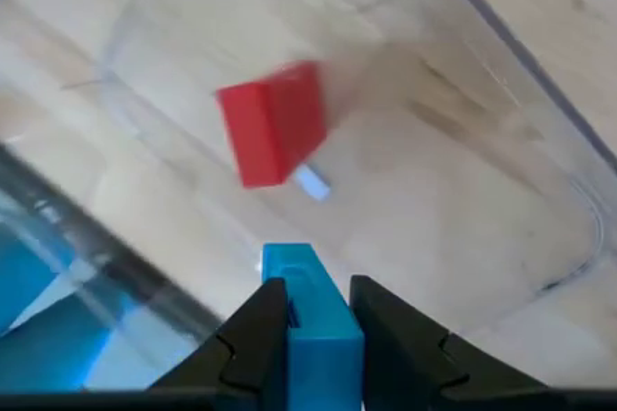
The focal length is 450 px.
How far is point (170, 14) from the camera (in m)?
0.208
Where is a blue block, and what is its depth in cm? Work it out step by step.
Pixel: (327, 342)
Opposite edges: (288, 359), (363, 353)
Size in pixels = √((363 - 288)² + (359 - 353)²) = 75 px
Physical size ≈ 1.4 cm
Depth = focal length × physical size / size in pixels = 450 × 1.4 / 75 = 8.4 cm
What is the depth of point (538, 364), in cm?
21.4
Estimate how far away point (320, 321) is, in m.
0.090
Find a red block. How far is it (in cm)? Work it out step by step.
Pixel: (274, 112)
Opposite edges: (266, 77), (292, 170)
Size in pixels = √((292 - 266)² + (170 - 77)²) = 97 px
Physical size ≈ 3.2 cm
Depth = focal length × physical size / size in pixels = 450 × 3.2 / 97 = 14.8 cm
